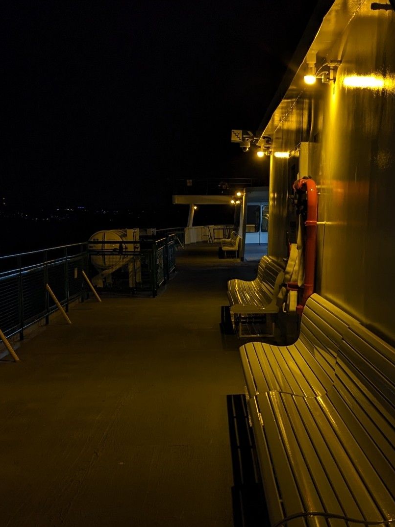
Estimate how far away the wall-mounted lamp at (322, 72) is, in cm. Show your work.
Endpoints: (303, 76), (337, 71)
True size ≈ 32.3 cm
Size in the image = √((337 − 303)² + (76 − 71)²) = 34 px
Focal length ≈ 650 px
Distance from the camera = focal length × true size / size in the image = 650 × 32.3 / 34 = 617.5 cm
